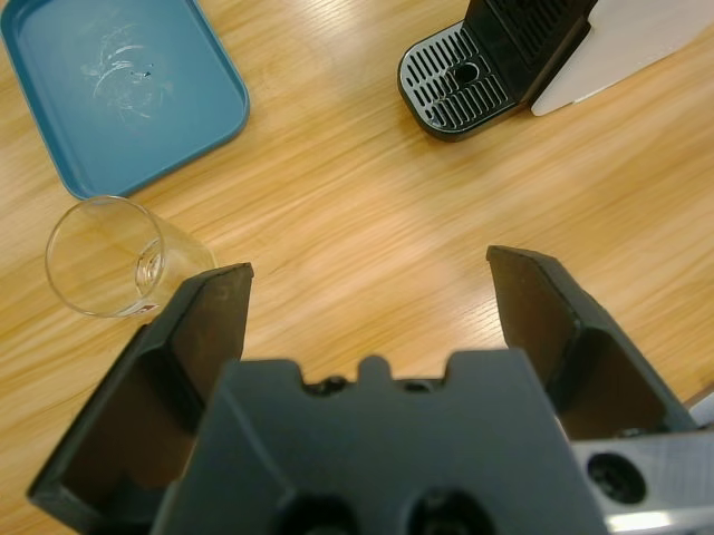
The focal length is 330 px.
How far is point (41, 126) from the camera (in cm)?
27.4
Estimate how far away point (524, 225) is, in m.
0.280
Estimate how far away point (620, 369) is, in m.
0.070
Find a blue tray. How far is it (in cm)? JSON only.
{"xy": [123, 89], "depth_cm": 28.4}
